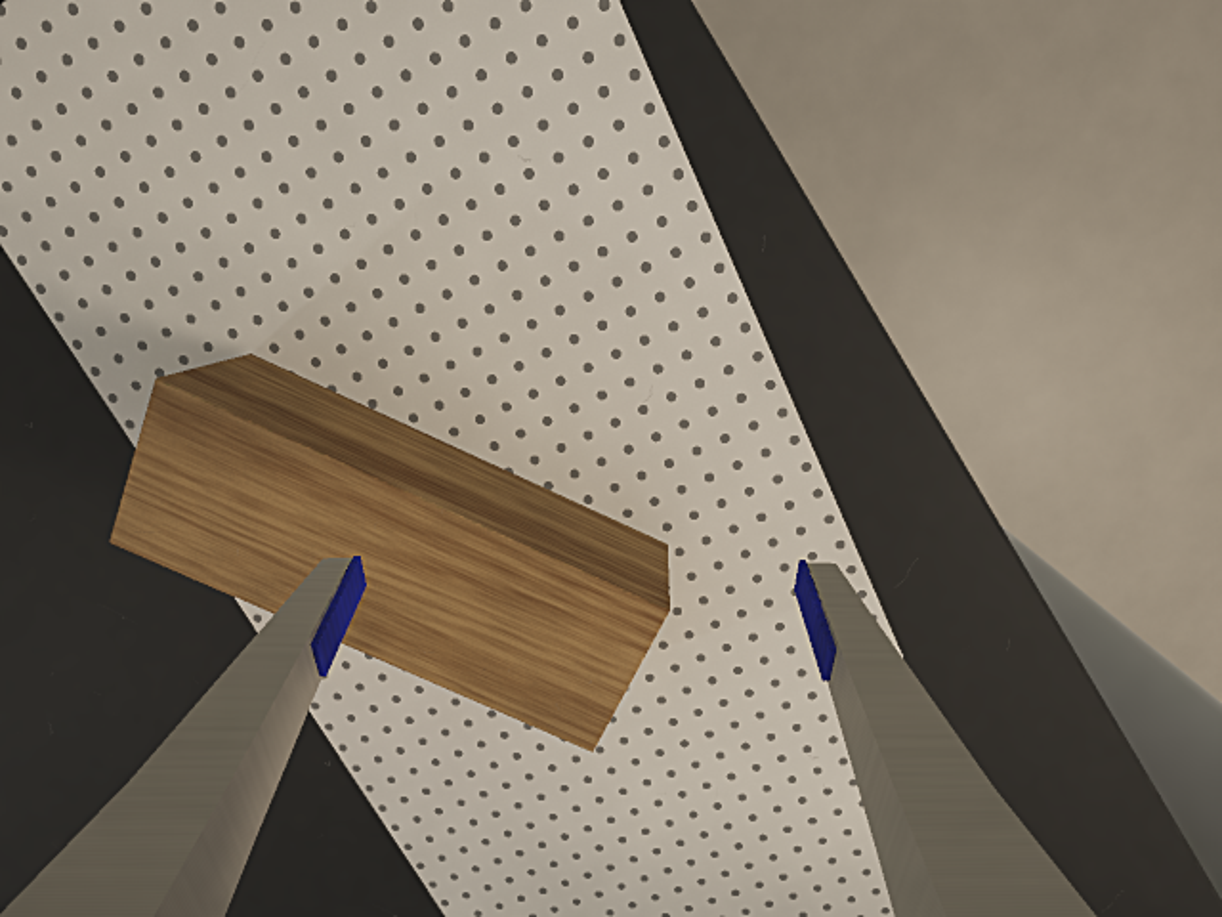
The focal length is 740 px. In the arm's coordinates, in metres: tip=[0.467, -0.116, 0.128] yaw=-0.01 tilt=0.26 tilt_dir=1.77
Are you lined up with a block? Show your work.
Block: pixel (422, 528)
Spot straight below the gripper: (610, 443)
Error right in the image ≈ -0.054 m
Error up in the image ≈ -0.014 m
Image right, in the arm's axes = (cos(yaw), sin(yaw)) = (cos(-0.01), sin(-0.01)) = (1.000, -0.010)
Image up, in the arm's axes = (-sin(yaw), cos(yaw)) = (0.010, 1.000)
Move = error right × image right + error up × image up = -0.054 × (1.000, -0.010) + (-0.014) × (0.010, 1.000) = (-0.054, -0.013) m
Target = tip + move = (0.467, -0.116) + (-0.054, -0.013) = (0.413, -0.129) m
Distance to move = √((-0.054)² + (-0.013)²) = 0.056 m
Lined up (within 0.02 m)? 0.056 ≥ 0.02, so no
